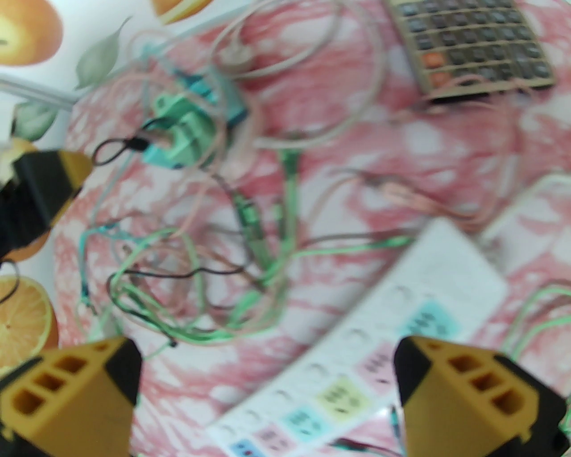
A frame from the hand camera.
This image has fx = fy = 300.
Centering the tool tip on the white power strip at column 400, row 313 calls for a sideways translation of 8.5 cm right.
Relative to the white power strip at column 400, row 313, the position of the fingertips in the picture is lower.
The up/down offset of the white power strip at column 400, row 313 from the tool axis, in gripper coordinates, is 5.1 cm down.
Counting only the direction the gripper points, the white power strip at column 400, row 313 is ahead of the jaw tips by 6.8 cm.
